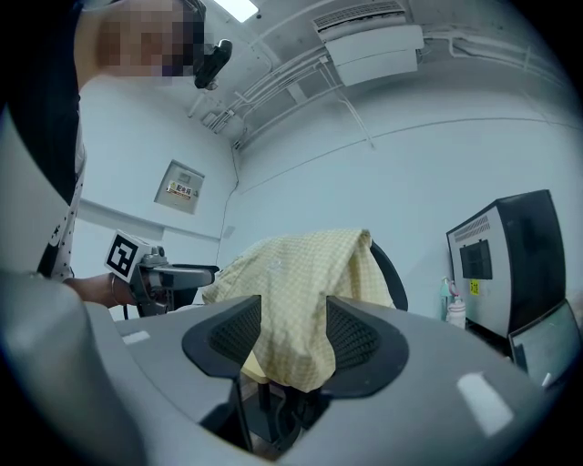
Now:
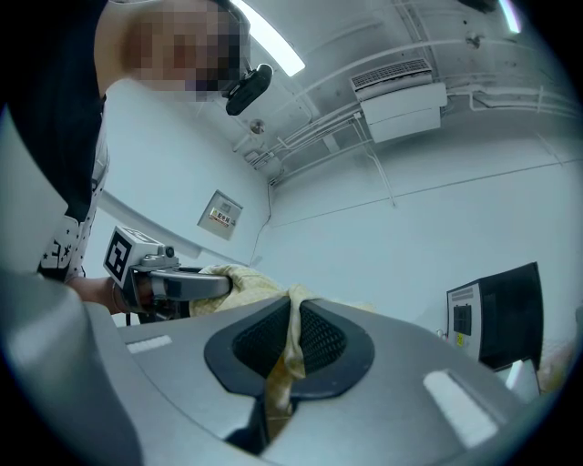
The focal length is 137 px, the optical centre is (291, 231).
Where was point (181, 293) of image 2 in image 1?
moved
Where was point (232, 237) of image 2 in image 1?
[196, 209]
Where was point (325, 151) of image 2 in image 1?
[291, 102]
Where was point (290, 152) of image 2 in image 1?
[251, 107]
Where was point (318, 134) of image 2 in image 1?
[281, 83]
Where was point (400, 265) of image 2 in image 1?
[387, 209]
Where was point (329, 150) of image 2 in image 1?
[295, 100]
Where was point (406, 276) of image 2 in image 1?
[396, 220]
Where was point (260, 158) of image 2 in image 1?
[219, 120]
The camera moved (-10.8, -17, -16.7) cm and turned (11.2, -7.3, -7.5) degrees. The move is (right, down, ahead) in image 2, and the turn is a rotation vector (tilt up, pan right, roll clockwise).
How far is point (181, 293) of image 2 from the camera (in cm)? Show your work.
In image 1: it moved, so can't triangulate
Depth by eye ≈ 13.0 cm
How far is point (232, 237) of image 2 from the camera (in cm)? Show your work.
In image 1: (196, 209)
Lens distortion: too large to triangulate
Depth by eye ≈ 175.6 cm
